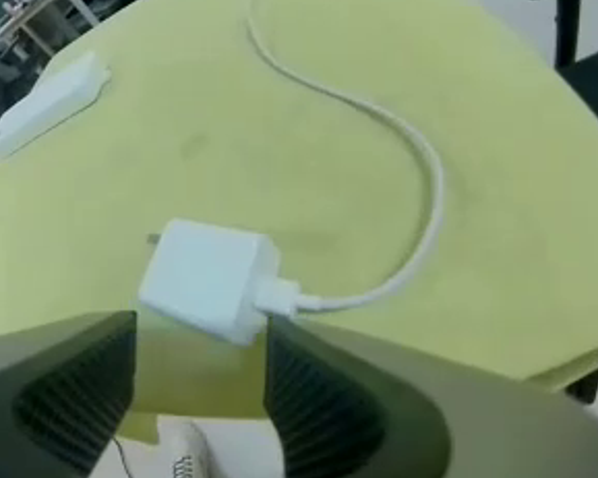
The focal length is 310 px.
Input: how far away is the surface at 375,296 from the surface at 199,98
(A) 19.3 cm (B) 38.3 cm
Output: A
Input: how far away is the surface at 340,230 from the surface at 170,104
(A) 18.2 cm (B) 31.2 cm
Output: A
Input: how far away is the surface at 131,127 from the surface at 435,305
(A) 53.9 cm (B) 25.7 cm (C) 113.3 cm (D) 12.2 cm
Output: B
